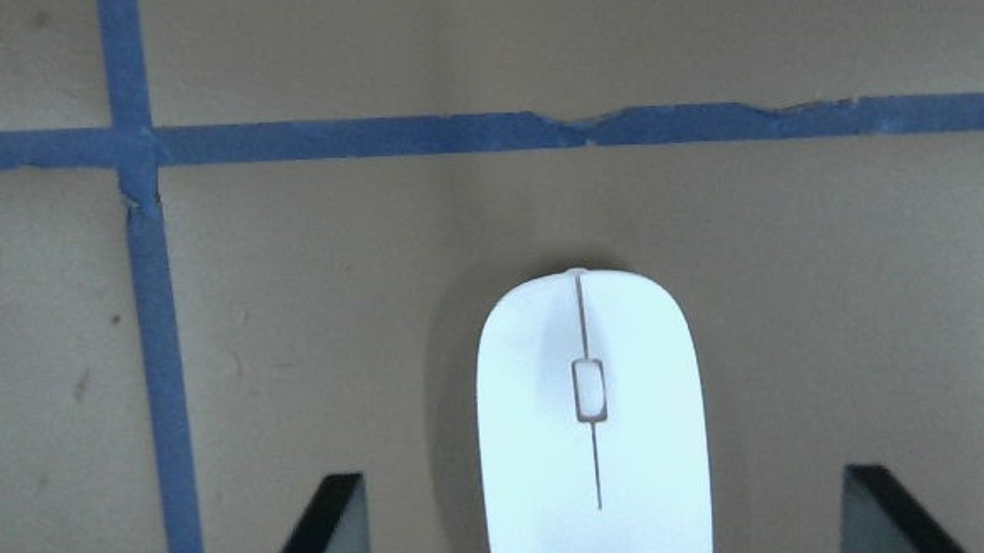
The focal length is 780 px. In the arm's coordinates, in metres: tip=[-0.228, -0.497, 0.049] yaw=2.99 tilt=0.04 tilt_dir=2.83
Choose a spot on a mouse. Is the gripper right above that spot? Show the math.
Mouse: at (592, 459)
Going straight down, the gripper lands at: (585, 422)
Offset right in the image ≈ 0.002 m
Offset up in the image ≈ -0.010 m
Image right, in the arm's axes = (cos(yaw), sin(yaw)) = (cos(2.99), sin(2.99)) = (-0.989, 0.151)
Image up, in the arm's axes = (-sin(yaw), cos(yaw)) = (-0.151, -0.989)
Move = offset right * image right + offset up * image up = 0.002 * (-0.989, 0.151) + (-0.010) * (-0.151, -0.989) = (0.000, 0.010) m
New position = tip + move = (-0.228, -0.497) + (0.000, 0.010) = (-0.228, -0.487) m
Length of the move = sqrt(0.000^2 + 0.010^2) = 0.010 m
Lined up (within 0.02 m)? 0.010 < 0.02, so yes
